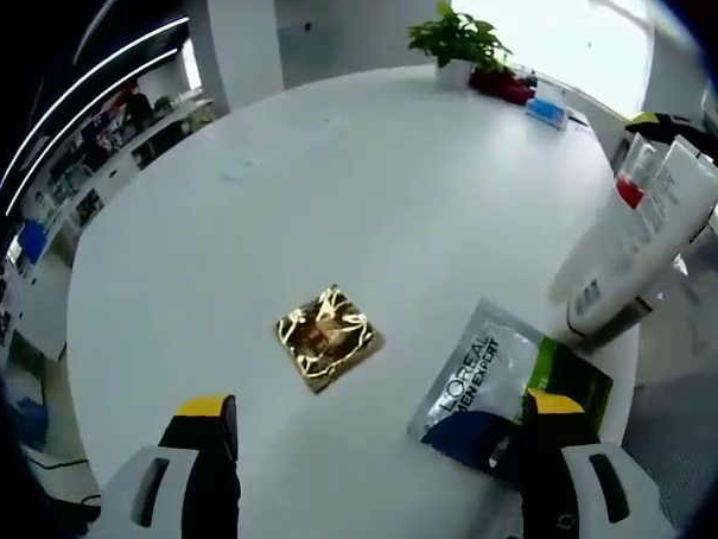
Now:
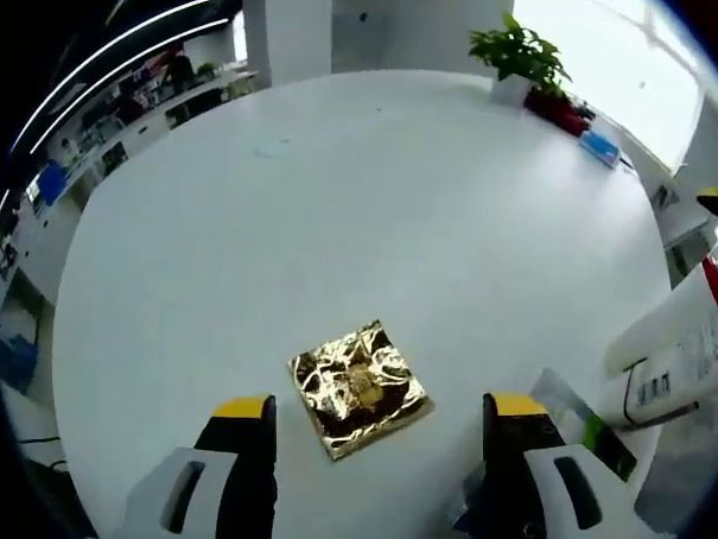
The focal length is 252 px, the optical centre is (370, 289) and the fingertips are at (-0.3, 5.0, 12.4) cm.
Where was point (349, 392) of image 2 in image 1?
[320, 339]
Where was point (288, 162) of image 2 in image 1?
[255, 180]
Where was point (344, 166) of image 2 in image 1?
[303, 175]
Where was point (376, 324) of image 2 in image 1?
[334, 287]
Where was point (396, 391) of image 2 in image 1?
[355, 332]
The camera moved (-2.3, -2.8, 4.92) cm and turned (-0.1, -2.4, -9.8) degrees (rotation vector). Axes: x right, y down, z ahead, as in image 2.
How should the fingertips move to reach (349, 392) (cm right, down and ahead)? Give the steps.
Same point in image 1: (320, 339)
Lens distortion: too large to triangulate
Depth ≈ 13.0 cm
Right of the camera ≈ -1.2 cm
Down from the camera ≈ 5.6 cm
From the fingertips = (right, down, depth) - fingertips = (-1.2, 5.6, 13.0) - (-0.3, 5.0, 12.4) = (-0.9, 0.6, 0.6) cm
If I closed now, would that point be between the fingertips? maybe
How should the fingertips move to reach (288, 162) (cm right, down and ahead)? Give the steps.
Same point in image 1: (255, 180)
Lens distortion: too large to triangulate
Depth ≈ 26.2 cm
Right of the camera ≈ -9.8 cm
Down from the camera ≈ -15.3 cm
From the fingertips = (right, down, depth) - fingertips = (-9.8, -15.3, 26.2) - (-0.3, 5.0, 12.4) = (-9.5, -20.3, 13.8) cm
If I closed now, would that point be between the fingertips? no
